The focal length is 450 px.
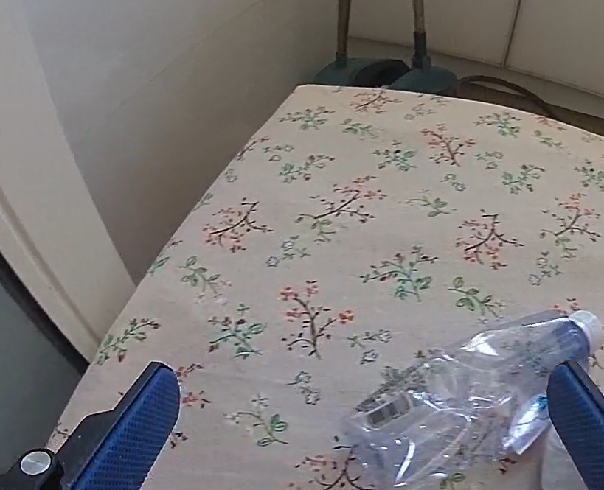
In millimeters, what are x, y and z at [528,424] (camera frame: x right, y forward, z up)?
(133, 234, -109)

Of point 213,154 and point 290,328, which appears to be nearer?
point 290,328

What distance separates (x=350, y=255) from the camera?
34.9 cm

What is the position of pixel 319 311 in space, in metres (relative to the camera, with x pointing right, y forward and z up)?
(0.012, 0.320, -0.047)

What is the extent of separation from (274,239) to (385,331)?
117 mm

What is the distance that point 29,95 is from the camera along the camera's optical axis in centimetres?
21.7

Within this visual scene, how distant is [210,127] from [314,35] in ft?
1.24

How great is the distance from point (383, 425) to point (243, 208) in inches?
8.91

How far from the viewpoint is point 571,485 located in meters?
0.19

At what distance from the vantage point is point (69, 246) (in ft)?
0.93

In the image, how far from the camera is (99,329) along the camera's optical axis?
33.0 centimetres

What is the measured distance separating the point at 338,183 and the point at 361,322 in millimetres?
141

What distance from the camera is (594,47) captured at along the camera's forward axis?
0.78 meters

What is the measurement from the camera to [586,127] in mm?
892

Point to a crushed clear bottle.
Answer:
(462, 402)

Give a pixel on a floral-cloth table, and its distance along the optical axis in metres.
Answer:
(403, 203), 0.377 metres

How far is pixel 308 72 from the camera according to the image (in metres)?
0.90

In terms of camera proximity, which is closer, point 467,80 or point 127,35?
point 127,35

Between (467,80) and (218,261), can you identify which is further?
(467,80)
